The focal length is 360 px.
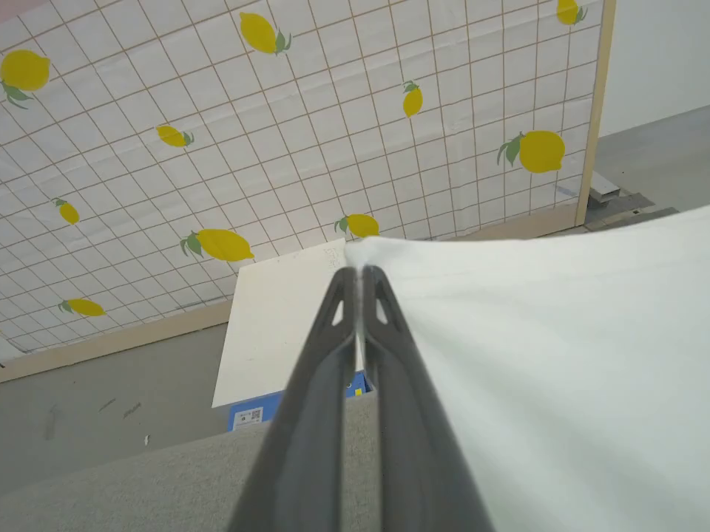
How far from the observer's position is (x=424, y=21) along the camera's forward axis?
454mm

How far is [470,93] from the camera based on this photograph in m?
0.522

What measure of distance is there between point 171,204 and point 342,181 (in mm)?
279

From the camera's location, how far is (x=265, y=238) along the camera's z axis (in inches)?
25.50

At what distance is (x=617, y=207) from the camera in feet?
2.388

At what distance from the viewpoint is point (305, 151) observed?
55.2cm

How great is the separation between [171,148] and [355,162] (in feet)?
0.904

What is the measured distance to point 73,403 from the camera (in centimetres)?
74.4

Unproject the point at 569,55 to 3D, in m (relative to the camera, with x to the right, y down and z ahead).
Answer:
(0.300, -0.296, 0.502)

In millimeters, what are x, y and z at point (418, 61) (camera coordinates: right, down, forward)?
(85, -278, 486)

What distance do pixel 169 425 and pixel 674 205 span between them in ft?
3.407

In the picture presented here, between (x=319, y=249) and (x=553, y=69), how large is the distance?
0.456 metres

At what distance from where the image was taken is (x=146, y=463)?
24.0cm

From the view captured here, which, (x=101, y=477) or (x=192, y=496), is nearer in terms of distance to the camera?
(x=192, y=496)

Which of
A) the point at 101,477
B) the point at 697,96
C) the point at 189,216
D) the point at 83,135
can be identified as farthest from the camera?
the point at 697,96

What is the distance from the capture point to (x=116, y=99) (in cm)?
46.6

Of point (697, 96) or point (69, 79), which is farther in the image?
point (697, 96)
